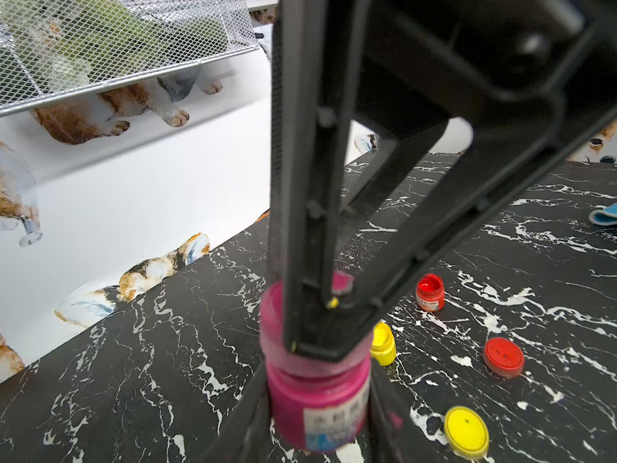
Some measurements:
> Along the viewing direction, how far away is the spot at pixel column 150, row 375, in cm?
36cm
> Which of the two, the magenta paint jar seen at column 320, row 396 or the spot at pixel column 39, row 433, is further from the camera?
The spot at pixel column 39, row 433
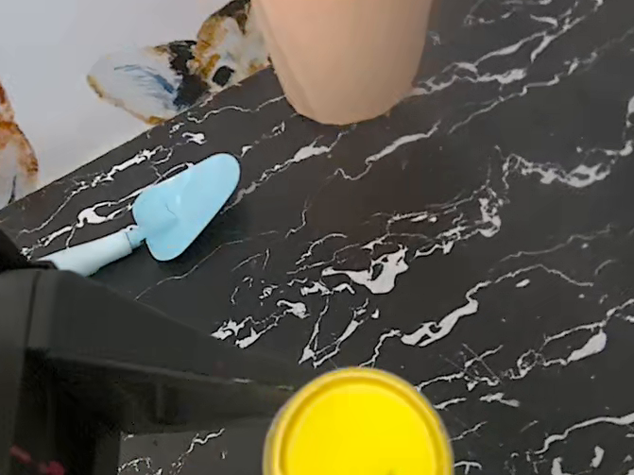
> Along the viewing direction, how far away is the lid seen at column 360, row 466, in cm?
11cm
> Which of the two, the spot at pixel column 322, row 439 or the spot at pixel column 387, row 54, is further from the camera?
The spot at pixel column 387, row 54
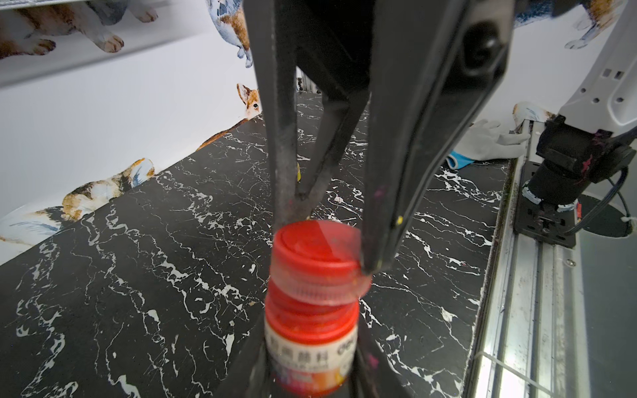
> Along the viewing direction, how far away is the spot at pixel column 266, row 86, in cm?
7cm
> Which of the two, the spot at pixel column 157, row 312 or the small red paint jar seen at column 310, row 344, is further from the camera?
The spot at pixel column 157, row 312
